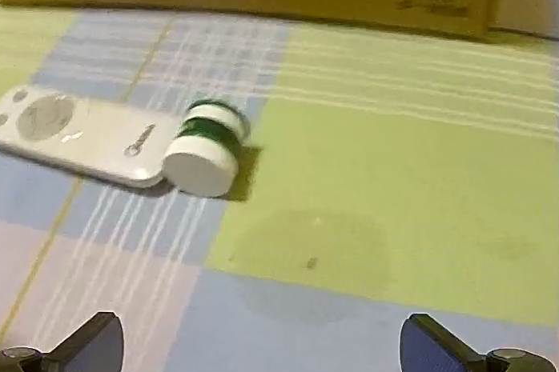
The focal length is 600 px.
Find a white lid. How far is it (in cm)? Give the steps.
Position in the image: (199, 166)
Opposite edges: (168, 150), (232, 182)
Size in pixels = sqrt((232 - 168)^2 + (182 - 150)^2) = 72 px
True size ≈ 3.0 cm
Distance from the camera = focal length * true size / size in pixels = 600 * 3.0 / 72 = 25.0 cm
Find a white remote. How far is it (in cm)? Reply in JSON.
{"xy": [96, 138], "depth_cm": 27.6}
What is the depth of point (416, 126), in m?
0.275
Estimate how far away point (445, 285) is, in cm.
22.6
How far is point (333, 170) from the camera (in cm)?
26.7
